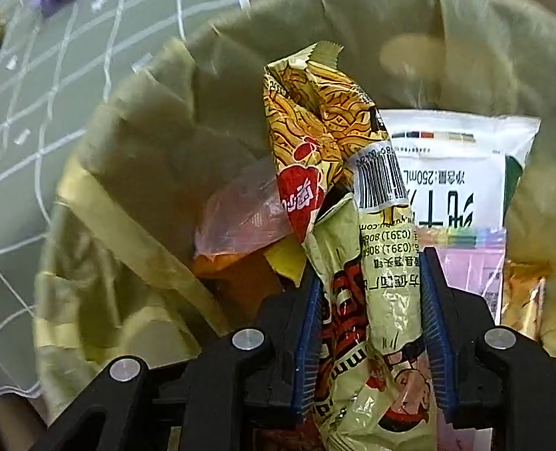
(1) Camera-to-spot at [86, 111] range? Round it. Answer in a sentence.
Solution: It's roughly 8in from the lens.
(2) Depth-wise, which is further back, the spot at [210, 98] or the spot at [495, 260]? Answer in a sentence.
Solution: That would be the spot at [210, 98].
(3) Find the depth of the spot at [257, 114]. Round it. Tell me briefly.
Solution: Close to 6in.
(4) Would you say the spot at [326, 61] or the spot at [397, 265] is farther from the camera? Answer in a sentence.
Solution: The spot at [326, 61] sits farther back.
(5) What distance is the spot at [540, 44] from the camera at? Round it. Tell me briefly.
Solution: Somewhere near 4in.
(6) Could you work out the distance between the spot at [257, 114] and the spot at [397, 265]? Round it. Answer in a sentence.
Solution: It's about 3in.
